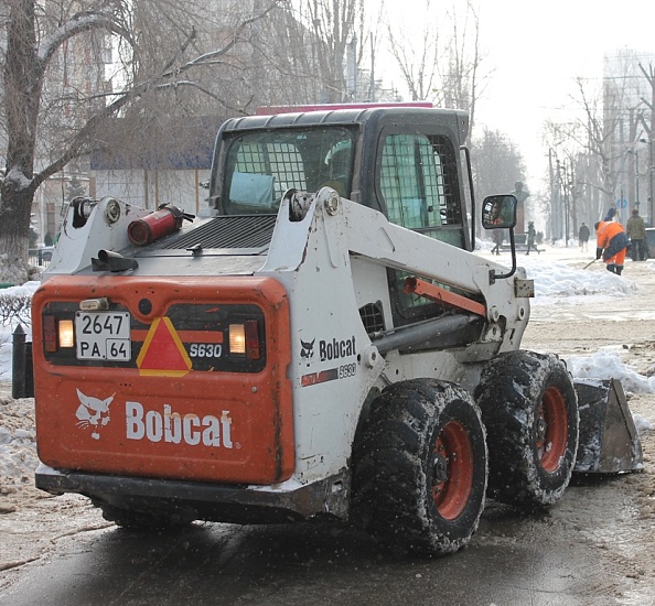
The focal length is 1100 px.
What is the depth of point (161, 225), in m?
5.668
